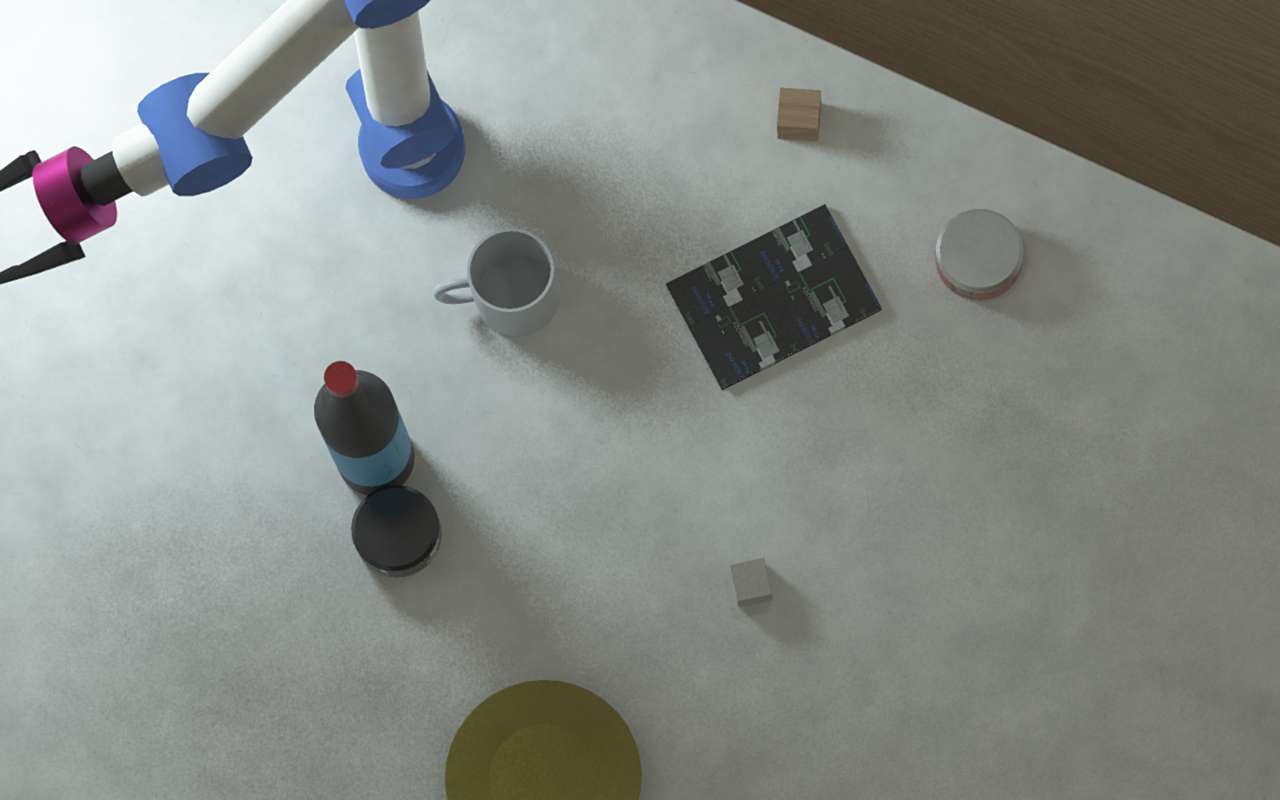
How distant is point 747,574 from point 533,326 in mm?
325

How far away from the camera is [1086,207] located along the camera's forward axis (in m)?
4.463

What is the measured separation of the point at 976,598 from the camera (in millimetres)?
4368

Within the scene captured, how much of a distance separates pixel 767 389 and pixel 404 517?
37.4cm

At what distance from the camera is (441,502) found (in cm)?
442.0

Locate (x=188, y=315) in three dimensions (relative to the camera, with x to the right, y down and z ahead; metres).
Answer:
(-0.443, -0.083, 4.482)

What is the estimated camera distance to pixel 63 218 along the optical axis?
4170 mm

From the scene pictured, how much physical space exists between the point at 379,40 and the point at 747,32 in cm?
52.7

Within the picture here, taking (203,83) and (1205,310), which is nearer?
(203,83)

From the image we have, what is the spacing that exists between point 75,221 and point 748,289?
683mm

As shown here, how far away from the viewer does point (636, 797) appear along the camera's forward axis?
14.171 ft

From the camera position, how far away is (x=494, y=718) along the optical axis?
4350 mm

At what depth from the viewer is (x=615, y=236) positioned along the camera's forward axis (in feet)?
14.699

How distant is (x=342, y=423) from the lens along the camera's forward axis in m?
4.218

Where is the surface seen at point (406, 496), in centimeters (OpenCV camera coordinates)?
(-22.4, 9.3, 438.7)

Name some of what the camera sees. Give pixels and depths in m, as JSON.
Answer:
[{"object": "can", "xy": [979, 254], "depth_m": 4.420}, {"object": "mug", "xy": [508, 283], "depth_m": 4.469}]
